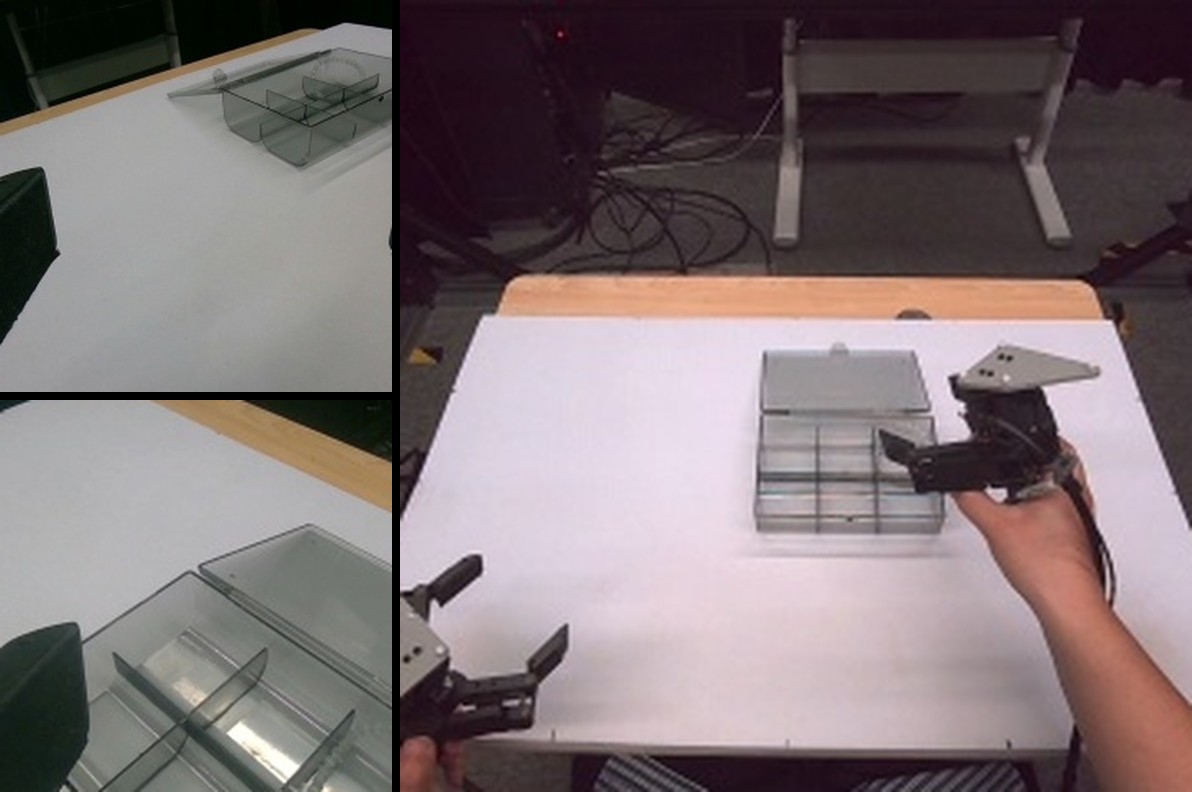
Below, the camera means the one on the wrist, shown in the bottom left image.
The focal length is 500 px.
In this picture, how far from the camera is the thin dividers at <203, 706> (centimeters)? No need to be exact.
25 centimeters.

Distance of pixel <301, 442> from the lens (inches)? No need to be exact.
21 inches.

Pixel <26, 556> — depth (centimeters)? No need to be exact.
39 centimeters.

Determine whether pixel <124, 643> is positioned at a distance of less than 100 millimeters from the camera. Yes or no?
No.

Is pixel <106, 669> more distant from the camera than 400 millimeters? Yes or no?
No.

